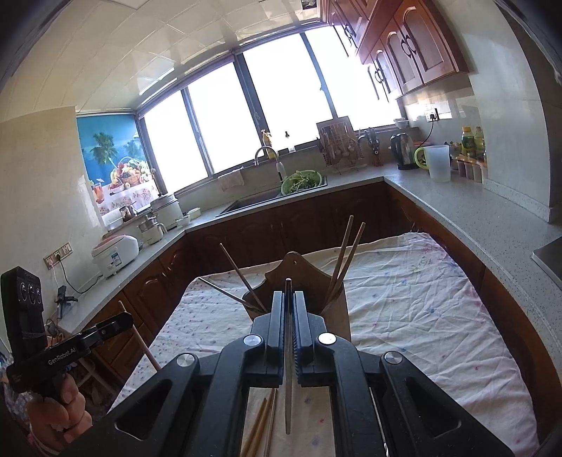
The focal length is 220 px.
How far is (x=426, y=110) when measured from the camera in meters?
1.129

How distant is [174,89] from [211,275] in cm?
219.3

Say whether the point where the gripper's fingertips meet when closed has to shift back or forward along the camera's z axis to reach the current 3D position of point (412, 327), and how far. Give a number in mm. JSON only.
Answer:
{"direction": "forward", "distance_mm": 182}

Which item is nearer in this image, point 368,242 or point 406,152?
point 406,152

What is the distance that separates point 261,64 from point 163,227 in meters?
1.732

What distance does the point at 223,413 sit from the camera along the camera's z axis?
0.044m

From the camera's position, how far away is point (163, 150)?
2.016 m

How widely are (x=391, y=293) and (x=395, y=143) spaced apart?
41.93 inches

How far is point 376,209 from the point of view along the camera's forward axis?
4.023 feet

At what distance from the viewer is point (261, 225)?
1.404m

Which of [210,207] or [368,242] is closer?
[368,242]

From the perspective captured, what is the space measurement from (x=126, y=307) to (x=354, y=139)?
6.002 ft

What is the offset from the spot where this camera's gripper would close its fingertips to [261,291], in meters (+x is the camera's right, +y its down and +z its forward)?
(-0.040, 0.045, 0.218)

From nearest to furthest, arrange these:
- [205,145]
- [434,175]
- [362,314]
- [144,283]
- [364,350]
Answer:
[364,350] → [362,314] → [434,175] → [144,283] → [205,145]

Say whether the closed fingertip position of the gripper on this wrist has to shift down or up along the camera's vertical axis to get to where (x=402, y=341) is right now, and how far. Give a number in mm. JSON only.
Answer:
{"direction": "down", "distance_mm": 131}

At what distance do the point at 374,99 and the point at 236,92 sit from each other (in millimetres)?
1285

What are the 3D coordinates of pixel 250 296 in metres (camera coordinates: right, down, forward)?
(-0.055, 0.086, 0.331)

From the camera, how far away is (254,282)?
24.48 inches

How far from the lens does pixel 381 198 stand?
1.192 m

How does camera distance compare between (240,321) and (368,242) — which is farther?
(368,242)

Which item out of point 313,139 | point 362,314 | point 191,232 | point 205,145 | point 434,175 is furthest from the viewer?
point 205,145

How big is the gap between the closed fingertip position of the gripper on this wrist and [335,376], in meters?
0.071

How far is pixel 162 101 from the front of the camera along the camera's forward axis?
173.1 centimetres

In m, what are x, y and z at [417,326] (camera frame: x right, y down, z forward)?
(0.232, 0.150, 0.309)

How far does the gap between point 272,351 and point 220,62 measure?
2.391 meters

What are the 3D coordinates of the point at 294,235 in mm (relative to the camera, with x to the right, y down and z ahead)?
(61, -42, 1395)

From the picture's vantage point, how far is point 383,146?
1400 millimetres
